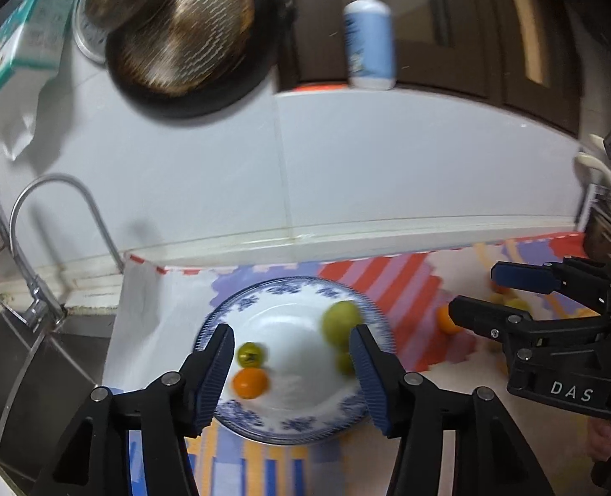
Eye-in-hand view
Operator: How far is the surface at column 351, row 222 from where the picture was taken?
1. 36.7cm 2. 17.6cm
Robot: 1
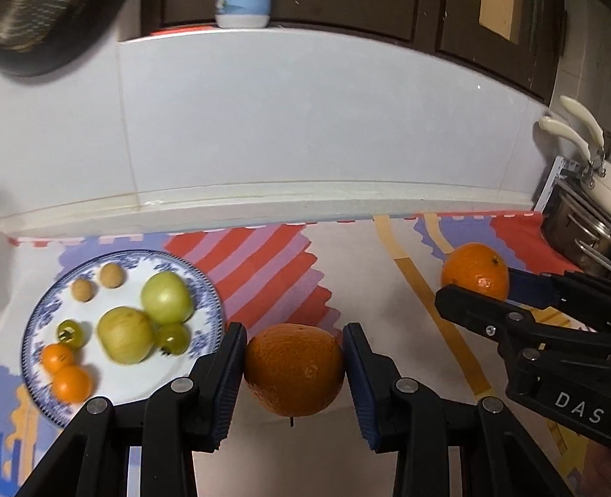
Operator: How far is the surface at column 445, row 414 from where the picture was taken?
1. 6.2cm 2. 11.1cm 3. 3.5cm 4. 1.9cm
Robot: 1
